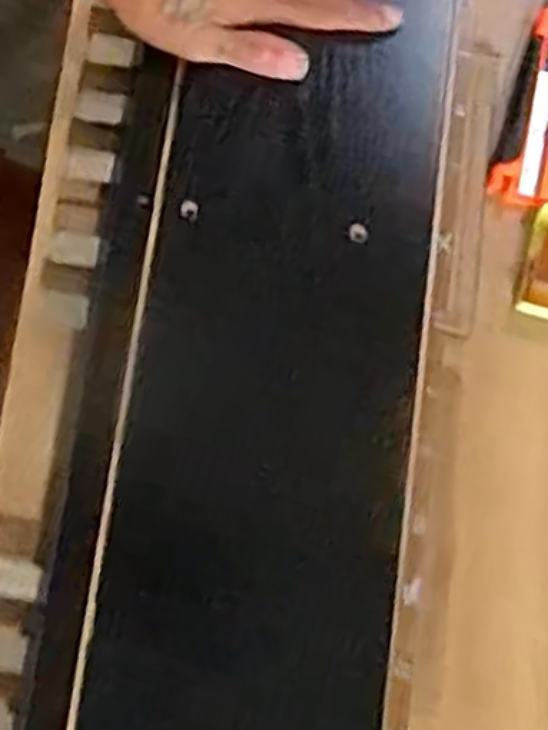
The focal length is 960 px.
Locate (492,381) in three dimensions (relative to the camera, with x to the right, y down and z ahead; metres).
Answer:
(0.127, 0.009, 0.564)

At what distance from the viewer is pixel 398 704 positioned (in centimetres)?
49.7

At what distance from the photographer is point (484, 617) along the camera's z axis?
545 mm

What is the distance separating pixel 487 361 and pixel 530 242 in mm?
75

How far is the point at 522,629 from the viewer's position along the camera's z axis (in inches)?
21.36

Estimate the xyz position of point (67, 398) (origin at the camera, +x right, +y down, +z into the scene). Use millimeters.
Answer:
(-116, 18, 543)

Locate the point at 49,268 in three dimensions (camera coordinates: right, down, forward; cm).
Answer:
(-13.0, -5.7, 55.3)

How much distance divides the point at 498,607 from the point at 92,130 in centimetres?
35.9

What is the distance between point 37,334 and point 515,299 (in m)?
0.28

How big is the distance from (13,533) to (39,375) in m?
0.09

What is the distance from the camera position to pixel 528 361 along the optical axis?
0.56 metres

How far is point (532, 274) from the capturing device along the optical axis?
558 mm

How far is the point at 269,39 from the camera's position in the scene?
53.0 centimetres

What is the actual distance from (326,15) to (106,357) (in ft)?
0.76

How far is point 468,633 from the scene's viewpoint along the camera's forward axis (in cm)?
54.3

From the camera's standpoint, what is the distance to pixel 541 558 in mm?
549

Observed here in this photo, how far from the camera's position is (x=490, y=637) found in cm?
54.2
